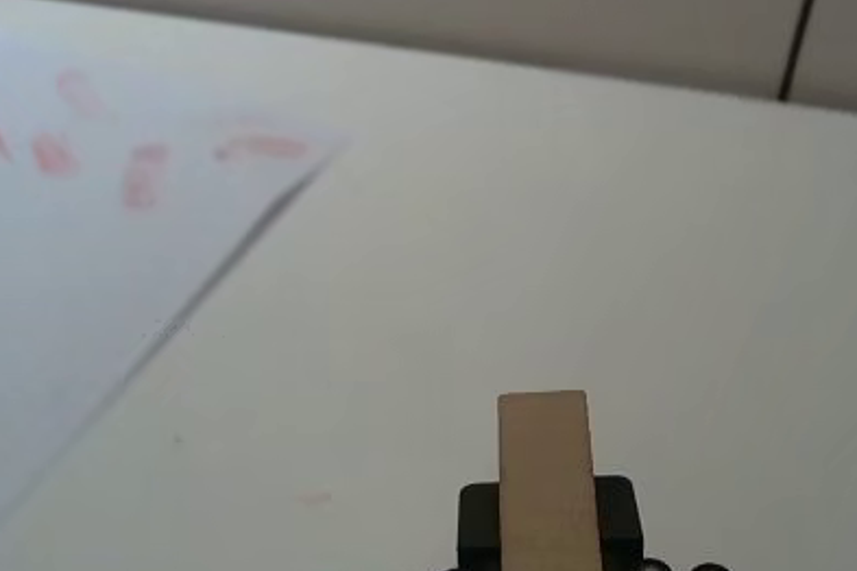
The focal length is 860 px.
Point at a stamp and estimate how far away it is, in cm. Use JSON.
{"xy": [546, 495], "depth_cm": 15.6}
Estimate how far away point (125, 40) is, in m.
0.40
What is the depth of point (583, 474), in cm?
15.8
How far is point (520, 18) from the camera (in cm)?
38.7
